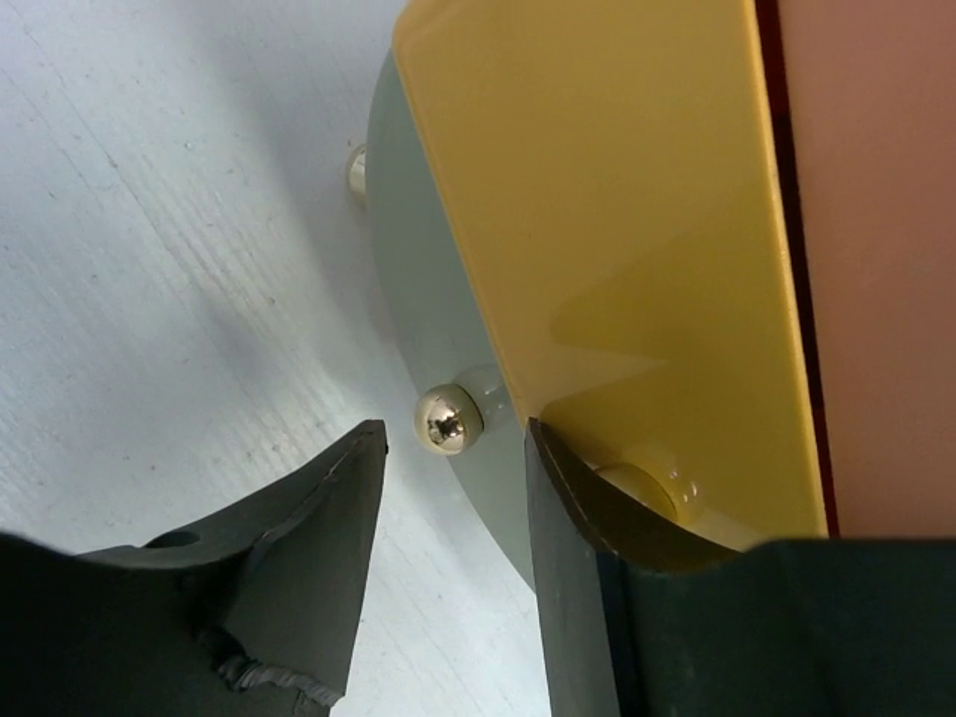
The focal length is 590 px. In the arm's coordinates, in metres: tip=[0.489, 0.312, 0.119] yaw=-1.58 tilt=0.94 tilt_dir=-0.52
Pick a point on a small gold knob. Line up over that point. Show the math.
Small gold knob: at (445, 417)
Where the gripper would land: (329, 389)
Offset right in the image ≈ 0.014 m
Offset up in the image ≈ -0.002 m
Image right, in the arm's axes = (cos(yaw), sin(yaw)) = (cos(-1.58), sin(-1.58)) = (-0.009, -1.000)
Image up, in the arm's axes = (-sin(yaw), cos(yaw)) = (1.000, -0.009)
Move = offset right × image right + offset up × image up = 0.014 × (-0.009, -1.000) + (-0.002) × (1.000, -0.009) = (-0.002, -0.014) m
Goal = tip + move = (0.489, 0.312) + (-0.002, -0.014) = (0.487, 0.298) m
Length of the move = √((-0.002)² + (-0.014)²) = 0.014 m
Lined up before moving (within 0.02 m)? 0.014 < 0.02, so yes
